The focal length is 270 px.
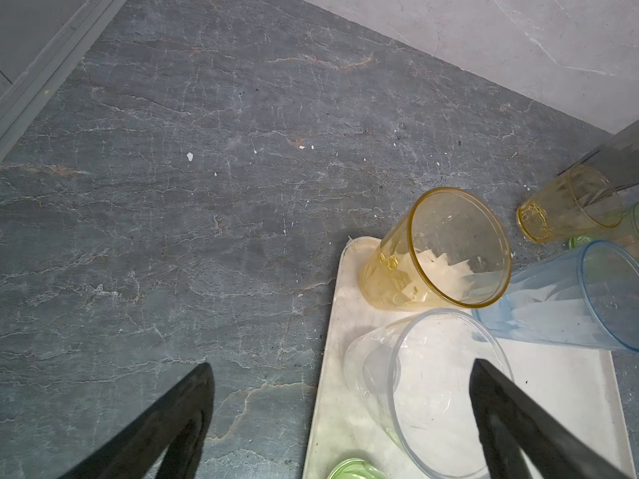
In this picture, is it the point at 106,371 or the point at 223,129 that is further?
the point at 223,129

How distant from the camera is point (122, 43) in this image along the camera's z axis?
0.351 meters

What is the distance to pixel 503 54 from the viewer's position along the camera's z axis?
0.453 metres

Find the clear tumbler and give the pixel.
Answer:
(417,393)

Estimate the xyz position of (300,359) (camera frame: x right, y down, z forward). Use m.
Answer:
(-0.017, 0.111, 0.272)

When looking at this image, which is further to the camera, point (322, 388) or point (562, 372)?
point (562, 372)

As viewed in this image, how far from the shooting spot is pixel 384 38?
45.3 cm

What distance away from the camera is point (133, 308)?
263 millimetres

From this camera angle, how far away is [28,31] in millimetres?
357

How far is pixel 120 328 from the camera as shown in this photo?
0.843 ft

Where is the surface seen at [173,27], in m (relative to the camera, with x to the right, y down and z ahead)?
(-0.196, -0.269, 0.373)

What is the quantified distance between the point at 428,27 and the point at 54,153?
21.82 inches

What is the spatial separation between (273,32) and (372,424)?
498 millimetres

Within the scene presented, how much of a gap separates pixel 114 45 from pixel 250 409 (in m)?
0.424

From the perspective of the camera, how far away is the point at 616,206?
0.307 metres

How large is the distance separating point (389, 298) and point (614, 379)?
34.5 cm

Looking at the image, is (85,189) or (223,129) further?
(223,129)

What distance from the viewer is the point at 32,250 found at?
0.265 metres
